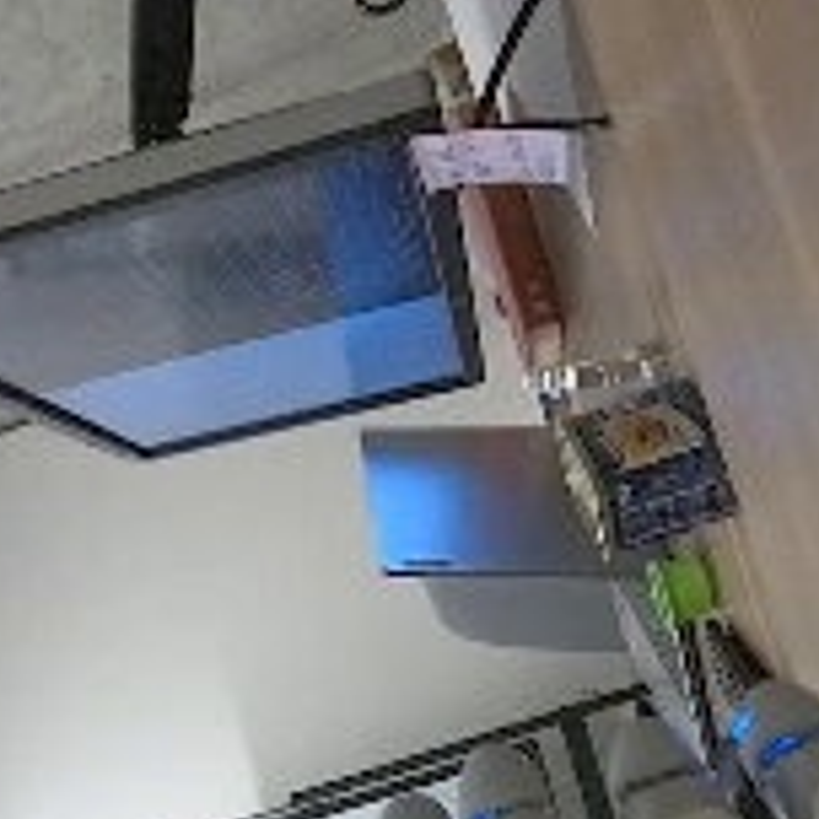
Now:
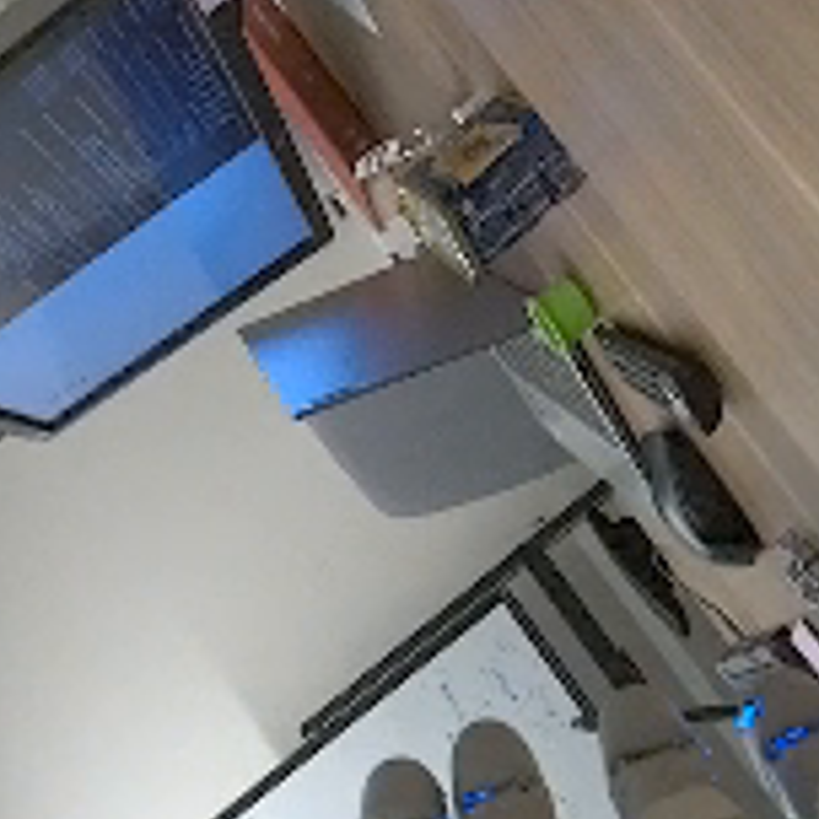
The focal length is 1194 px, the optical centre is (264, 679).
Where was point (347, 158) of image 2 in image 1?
[525, 322]
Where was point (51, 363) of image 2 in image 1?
[171, 405]
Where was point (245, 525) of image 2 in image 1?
[307, 573]
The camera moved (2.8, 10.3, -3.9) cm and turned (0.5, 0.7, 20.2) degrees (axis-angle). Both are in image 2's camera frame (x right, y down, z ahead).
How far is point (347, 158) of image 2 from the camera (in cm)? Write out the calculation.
In image 1: (525, 322)
Lens distortion: small, but non-square pixels can throw off triangulation
Depth ≈ 126.0 cm
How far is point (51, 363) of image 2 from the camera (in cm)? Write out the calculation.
In image 1: (171, 405)
Lens distortion: small, but non-square pixels can throw off triangulation
Depth ≈ 112.1 cm
